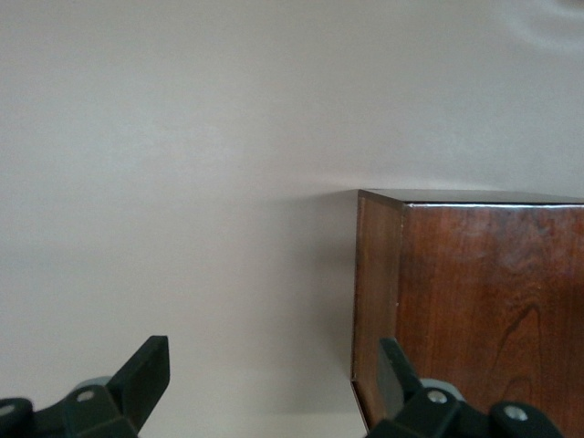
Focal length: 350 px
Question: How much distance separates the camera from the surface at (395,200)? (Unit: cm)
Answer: 40.3 centimeters

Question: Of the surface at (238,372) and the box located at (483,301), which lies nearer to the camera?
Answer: the box located at (483,301)

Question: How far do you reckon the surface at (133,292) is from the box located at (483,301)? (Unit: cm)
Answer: 52.1 centimeters

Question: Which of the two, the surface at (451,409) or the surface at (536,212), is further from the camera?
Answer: the surface at (536,212)

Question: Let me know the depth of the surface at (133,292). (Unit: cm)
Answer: 59.0 centimeters

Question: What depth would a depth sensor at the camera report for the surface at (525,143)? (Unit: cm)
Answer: 58.5 centimeters

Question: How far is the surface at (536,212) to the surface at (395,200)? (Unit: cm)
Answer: 15.0 centimeters

